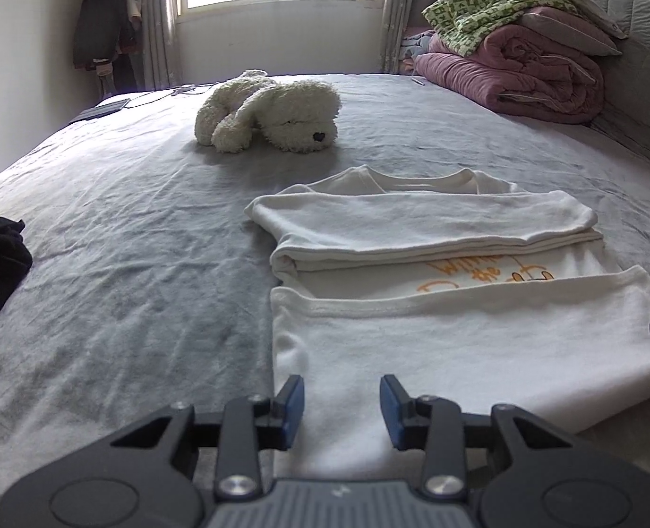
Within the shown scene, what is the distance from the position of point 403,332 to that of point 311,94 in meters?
0.415

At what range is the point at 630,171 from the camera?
58.6 centimetres

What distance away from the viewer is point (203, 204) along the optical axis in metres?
0.387

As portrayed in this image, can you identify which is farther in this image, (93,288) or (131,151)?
(131,151)

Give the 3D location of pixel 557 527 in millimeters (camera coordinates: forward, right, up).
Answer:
(37, 39, -43)

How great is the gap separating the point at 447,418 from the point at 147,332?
0.217m

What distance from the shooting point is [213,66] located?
2.200m

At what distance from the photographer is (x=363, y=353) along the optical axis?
19.5 cm

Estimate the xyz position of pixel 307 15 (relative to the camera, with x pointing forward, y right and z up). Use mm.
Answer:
(2060, -145, 1783)

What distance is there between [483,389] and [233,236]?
0.829 ft

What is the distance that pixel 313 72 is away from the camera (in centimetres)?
228.5

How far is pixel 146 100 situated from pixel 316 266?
1.375 m

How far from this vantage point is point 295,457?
0.141 meters

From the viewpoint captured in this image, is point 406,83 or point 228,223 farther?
point 406,83

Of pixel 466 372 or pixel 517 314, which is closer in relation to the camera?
pixel 466 372

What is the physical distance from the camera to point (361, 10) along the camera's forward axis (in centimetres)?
203.9

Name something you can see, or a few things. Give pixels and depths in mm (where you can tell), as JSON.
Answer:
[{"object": "flat band", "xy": [416, 222]}, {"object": "white T-shirt", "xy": [440, 335], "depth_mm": 206}, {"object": "grey bed", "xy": [132, 274], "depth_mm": 281}, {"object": "cream plush dog", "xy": [274, 113], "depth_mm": 494}]

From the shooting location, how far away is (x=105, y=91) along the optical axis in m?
1.974
